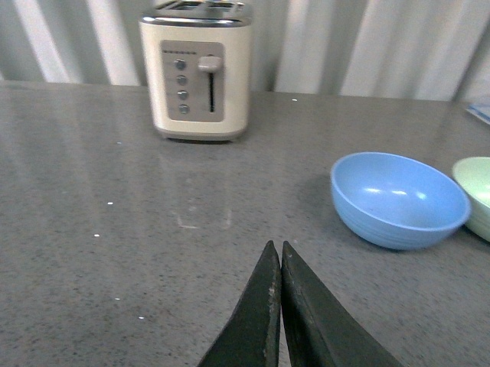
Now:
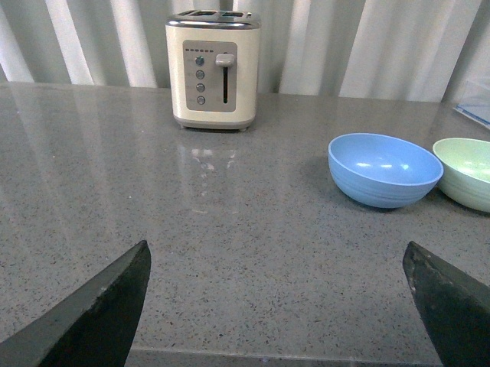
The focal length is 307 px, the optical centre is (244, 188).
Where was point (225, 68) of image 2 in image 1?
[210, 73]
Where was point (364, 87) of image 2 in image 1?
[368, 84]
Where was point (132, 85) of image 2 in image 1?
[112, 82]
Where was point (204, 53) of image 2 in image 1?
[186, 55]
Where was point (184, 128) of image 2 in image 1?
[167, 138]
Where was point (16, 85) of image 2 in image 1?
out of view
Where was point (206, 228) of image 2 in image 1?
[184, 281]
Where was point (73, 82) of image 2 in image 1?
[47, 80]
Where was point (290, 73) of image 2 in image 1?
[287, 69]
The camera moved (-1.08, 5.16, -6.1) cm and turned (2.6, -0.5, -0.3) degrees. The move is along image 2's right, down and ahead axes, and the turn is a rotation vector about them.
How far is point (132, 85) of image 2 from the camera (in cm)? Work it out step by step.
Same point in image 1: (112, 82)
Lens distortion: small
Without the rotation = (112, 82) rotated by (-2.6, 0.5, 0.3) degrees = (118, 97)
Disparity in x = 118 - 132 = -14 px
Pixels from centre = 118 - 244 = -126 px
Depth = (focal length · move right - pixels from centre · move ahead) / disparity = (307 · (-1.08) - (-126) · (-6.1)) / (-14) = (-331.56 - 768.6) / (-14) = -1100.16 / (-14) = 78.6 cm
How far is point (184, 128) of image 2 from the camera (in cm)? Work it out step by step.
Same point in image 1: (167, 138)
Lens distortion: small
Without the rotation = (167, 138) rotated by (-2.6, 0.5, 0.3) degrees = (171, 152)
Disparity in y = 152 - 128 = 24 px
Pixels from centre = 152 - 188 = -36 px
Depth = (focal length · move down - pixels from centre · move ahead) / disparity = (307 · 5.16 - (-36) · (-6.1)) / 24 = (1584.12 - 219.6) / 24 = 1364.52 / 24 = 56.9 cm
